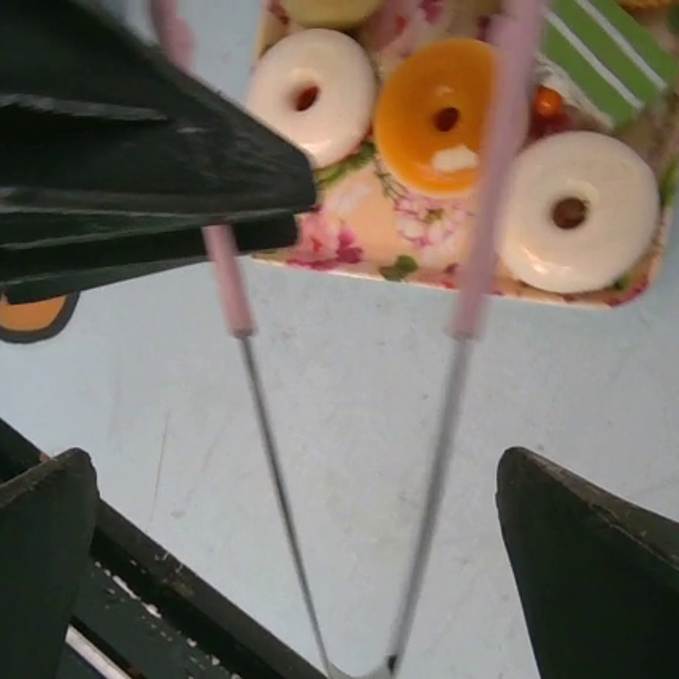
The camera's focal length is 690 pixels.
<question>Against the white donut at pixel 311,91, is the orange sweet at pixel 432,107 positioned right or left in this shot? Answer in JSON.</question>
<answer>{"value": "right"}</answer>
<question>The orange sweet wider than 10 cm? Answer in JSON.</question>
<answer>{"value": false}</answer>
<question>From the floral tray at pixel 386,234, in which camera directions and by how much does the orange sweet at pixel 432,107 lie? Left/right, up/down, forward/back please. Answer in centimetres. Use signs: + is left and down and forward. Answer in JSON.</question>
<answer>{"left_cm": -1.6, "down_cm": -4.9, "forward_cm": -4.2}</answer>
